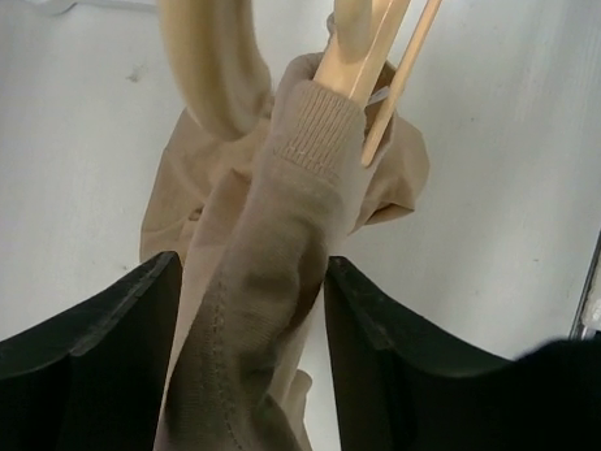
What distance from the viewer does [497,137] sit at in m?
0.440

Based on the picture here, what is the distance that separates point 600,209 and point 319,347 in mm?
269

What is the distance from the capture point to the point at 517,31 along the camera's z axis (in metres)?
0.428

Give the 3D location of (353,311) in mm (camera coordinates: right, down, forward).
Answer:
(10, 17, 101)

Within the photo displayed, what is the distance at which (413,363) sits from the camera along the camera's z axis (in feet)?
0.233

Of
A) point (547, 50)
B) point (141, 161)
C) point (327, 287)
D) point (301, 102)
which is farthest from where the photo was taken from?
point (141, 161)

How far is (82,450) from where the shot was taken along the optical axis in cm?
7.4

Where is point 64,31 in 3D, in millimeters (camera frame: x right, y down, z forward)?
(-240, -198, 495)

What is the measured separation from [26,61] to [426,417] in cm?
57.3

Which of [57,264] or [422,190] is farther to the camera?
[57,264]

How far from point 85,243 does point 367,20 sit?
0.477m

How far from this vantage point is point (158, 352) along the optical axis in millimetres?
122

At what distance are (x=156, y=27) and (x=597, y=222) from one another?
431 millimetres

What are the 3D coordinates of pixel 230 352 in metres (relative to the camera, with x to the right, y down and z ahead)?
(-0.016, 0.030, 0.119)

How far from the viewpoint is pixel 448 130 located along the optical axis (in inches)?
17.54

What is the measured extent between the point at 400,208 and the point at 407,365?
0.360 meters

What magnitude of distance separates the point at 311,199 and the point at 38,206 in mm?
490

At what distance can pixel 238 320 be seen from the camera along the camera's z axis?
4.72 inches

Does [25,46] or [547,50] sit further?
[25,46]

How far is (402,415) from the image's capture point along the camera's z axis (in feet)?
0.207

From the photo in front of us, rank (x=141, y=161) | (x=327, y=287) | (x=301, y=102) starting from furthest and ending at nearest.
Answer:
(x=141, y=161) → (x=327, y=287) → (x=301, y=102)

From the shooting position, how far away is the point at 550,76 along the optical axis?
1.404 feet

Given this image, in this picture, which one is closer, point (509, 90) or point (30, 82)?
point (509, 90)
